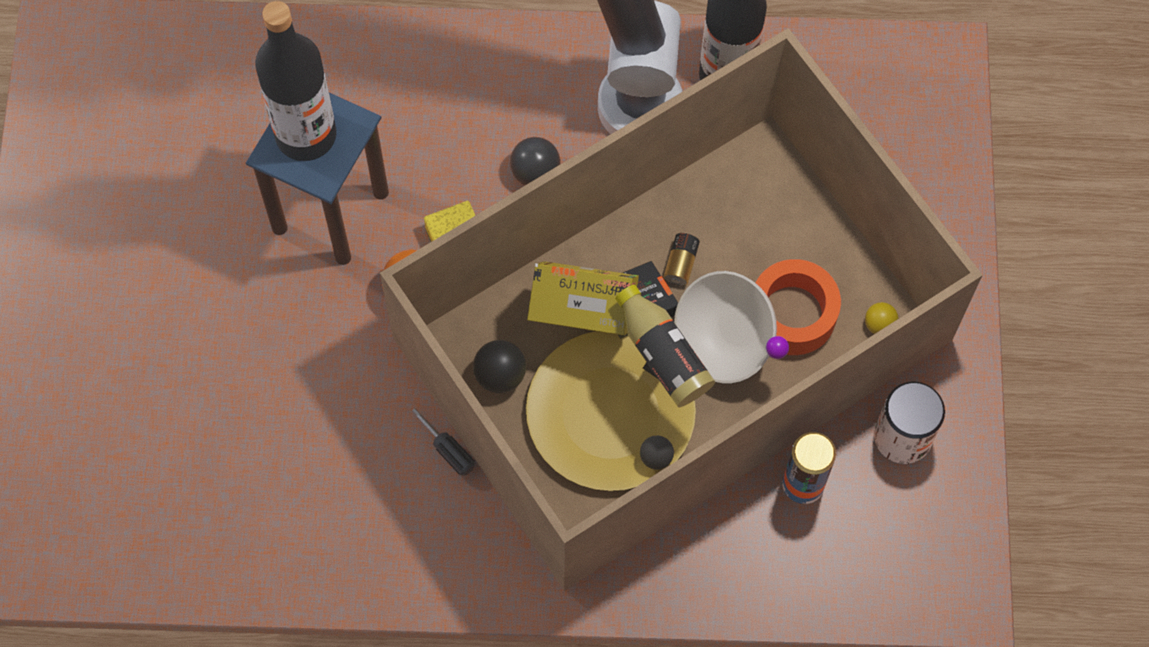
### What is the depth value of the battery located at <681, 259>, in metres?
2.87

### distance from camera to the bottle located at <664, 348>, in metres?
2.68

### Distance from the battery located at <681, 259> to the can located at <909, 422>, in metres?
0.37

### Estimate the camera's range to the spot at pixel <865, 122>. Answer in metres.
2.98

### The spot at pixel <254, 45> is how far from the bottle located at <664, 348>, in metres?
0.76

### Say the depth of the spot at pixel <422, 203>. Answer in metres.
2.94

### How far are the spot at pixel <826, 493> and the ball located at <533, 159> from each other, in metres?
0.57

